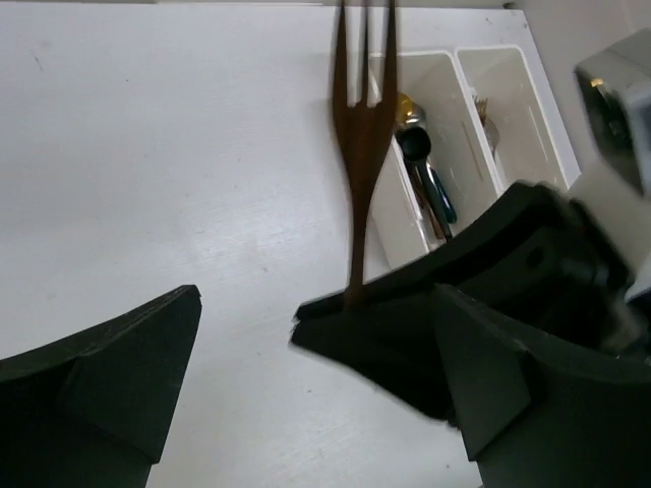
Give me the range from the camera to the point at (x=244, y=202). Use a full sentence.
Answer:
The distance from the camera to the point at (x=244, y=202) is 46.0 cm.
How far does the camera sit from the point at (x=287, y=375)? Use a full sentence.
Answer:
The scene depth at the point at (x=287, y=375) is 44.6 cm.
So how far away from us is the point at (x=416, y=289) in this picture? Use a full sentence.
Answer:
Relative to the camera, the point at (x=416, y=289) sits at a depth of 17.4 cm.
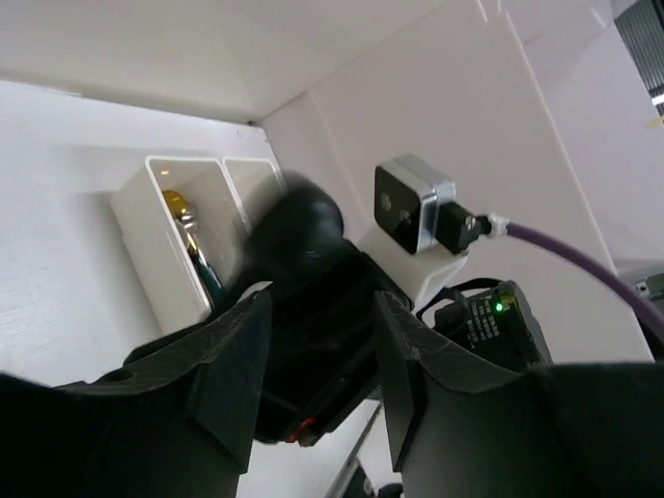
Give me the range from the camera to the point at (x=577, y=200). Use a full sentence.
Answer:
The distance from the camera to the point at (x=577, y=200) is 74.1 cm.
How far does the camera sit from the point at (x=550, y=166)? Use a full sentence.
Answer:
The scene depth at the point at (x=550, y=166) is 74.6 cm.
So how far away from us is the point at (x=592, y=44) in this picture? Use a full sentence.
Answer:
Relative to the camera, the point at (x=592, y=44) sits at a depth of 90.7 cm.
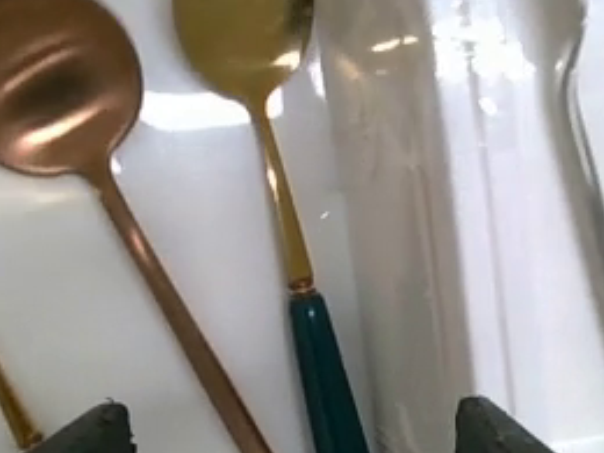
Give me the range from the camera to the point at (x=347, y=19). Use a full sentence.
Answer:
The distance from the camera to the point at (x=347, y=19) is 22.8 cm.
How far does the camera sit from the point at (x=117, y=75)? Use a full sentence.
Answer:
The scene depth at the point at (x=117, y=75) is 23.6 cm.
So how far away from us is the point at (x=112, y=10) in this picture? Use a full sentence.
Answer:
Relative to the camera, the point at (x=112, y=10) sits at a depth of 25.1 cm.
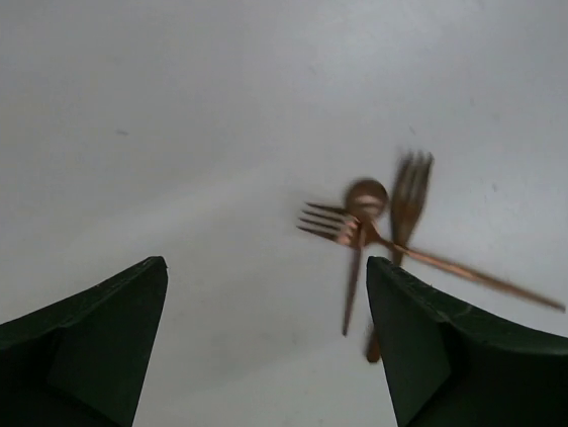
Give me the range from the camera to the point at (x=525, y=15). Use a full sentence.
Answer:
The distance from the camera to the point at (x=525, y=15) is 25.7 cm.
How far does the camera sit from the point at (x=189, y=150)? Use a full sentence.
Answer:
The scene depth at the point at (x=189, y=150) is 27.9 cm.
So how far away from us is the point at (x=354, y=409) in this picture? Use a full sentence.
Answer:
Relative to the camera, the point at (x=354, y=409) sits at a depth of 32.0 cm.
